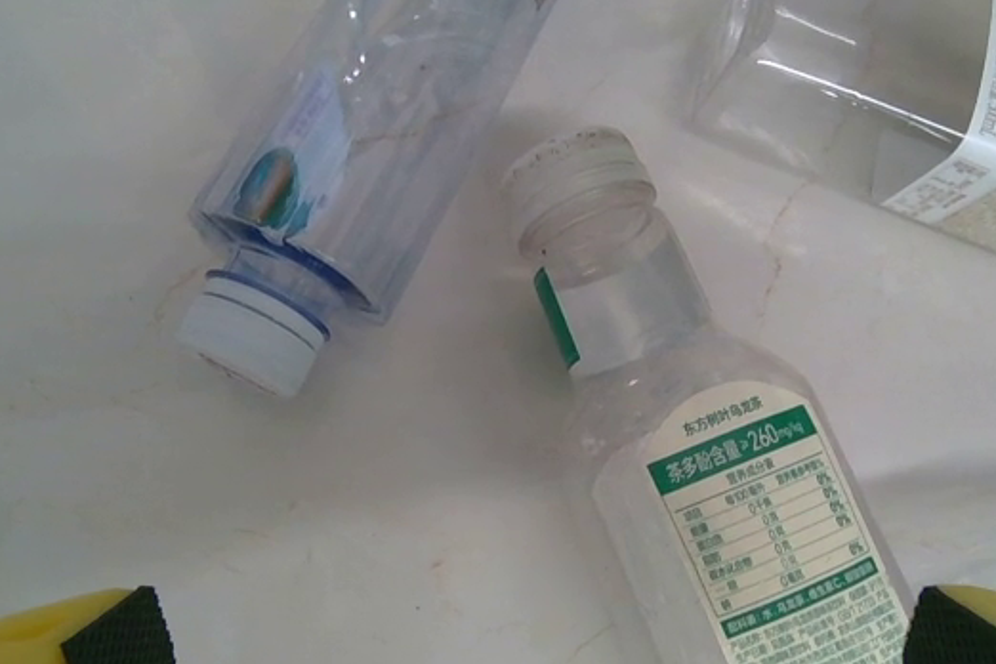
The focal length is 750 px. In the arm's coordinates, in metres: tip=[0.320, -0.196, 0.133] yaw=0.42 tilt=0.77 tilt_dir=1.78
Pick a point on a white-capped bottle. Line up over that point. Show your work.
White-capped bottle: pixel (767, 584)
Where the gripper would land: (451, 604)
Offset right in the picture ≈ 0.059 m
Offset up in the picture ≈ 0.004 m
Picture right, in the arm's axes = (cos(yaw), sin(yaw)) = (cos(0.42), sin(0.42)) = (0.913, 0.408)
Picture up, in the arm's axes = (-sin(yaw), cos(yaw)) = (-0.408, 0.913)
Move = offset right · picture right + offset up · picture up = 0.059 · (0.913, 0.408) + 0.004 · (-0.408, 0.913) = (0.052, 0.028) m
New position = tip + move = (0.320, -0.196) + (0.052, 0.028) = (0.372, -0.168) m
Distance to move = √(0.052² + 0.028²) = 0.059 m
Already lined up (within 0.02 m)? 0.059 ≥ 0.02, so no
